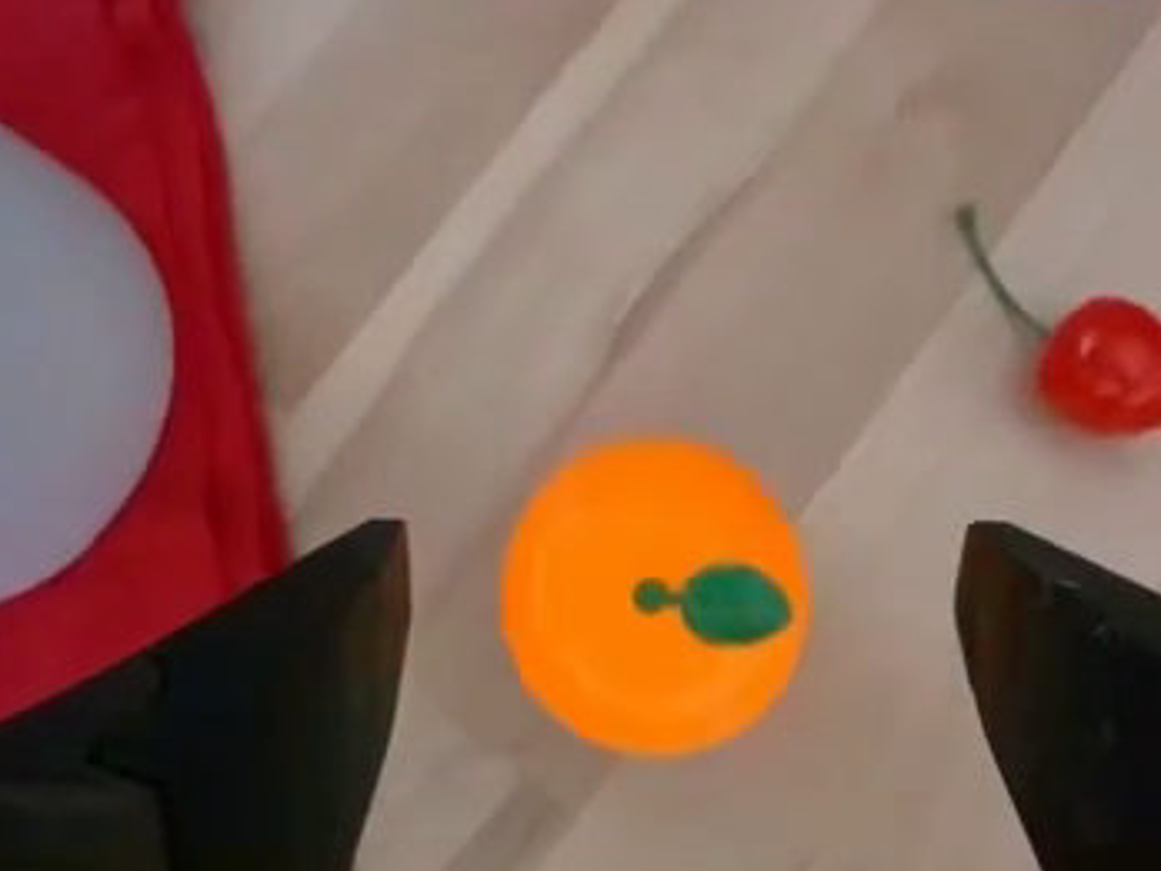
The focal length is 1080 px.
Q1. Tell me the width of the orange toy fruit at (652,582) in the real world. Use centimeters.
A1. approximately 4.8 cm

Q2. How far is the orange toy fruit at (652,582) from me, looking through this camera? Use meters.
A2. approximately 0.165 m

